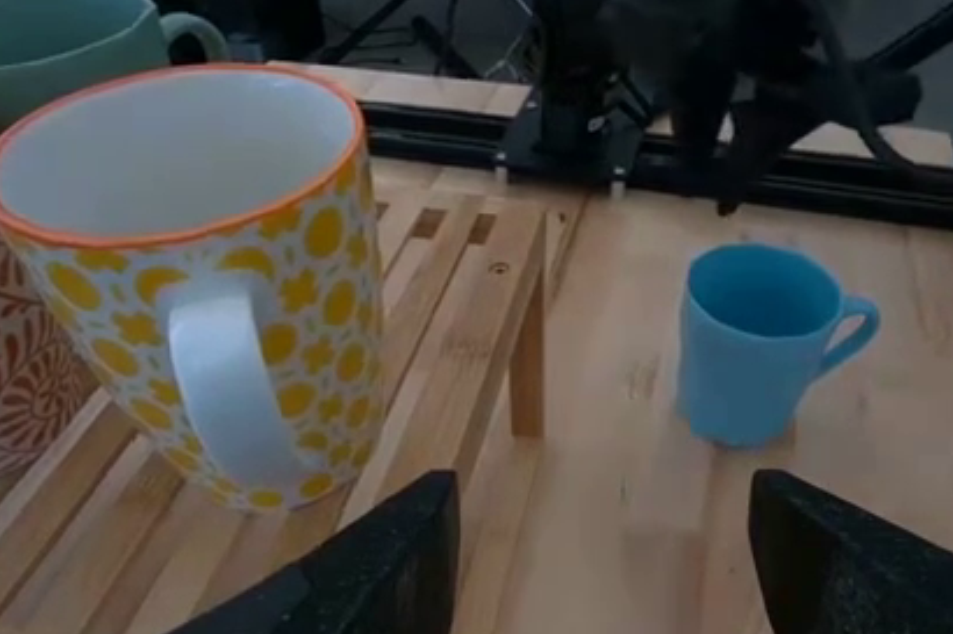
> how far to strafe and how far to raise or lower to aim at the yellow-dotted mug at column 177, row 184
Left: 11.1 cm, up: 3.5 cm
> Report the green mug at column 38, row 38's offset above or below the gripper's aim line in the gripper's frame.
Up: 8.0 cm
> Lateral shift needed to align the end effector with the green mug at column 38, row 38?
Left: 20.3 cm
> How far do I need to slide sideways to line up with the blue mug at column 765, row 305?
Right: 12.2 cm
> find the forward offset of the green mug at column 38, row 38 from the fingertips along the tool axis
21.1 cm
> How far does the arm still need to advance before the fingertips are even with the yellow-dotted mug at column 177, row 184?
11.1 cm
> In the direction the gripper is pointing, how far off is the blue mug at column 765, row 305?
35.1 cm
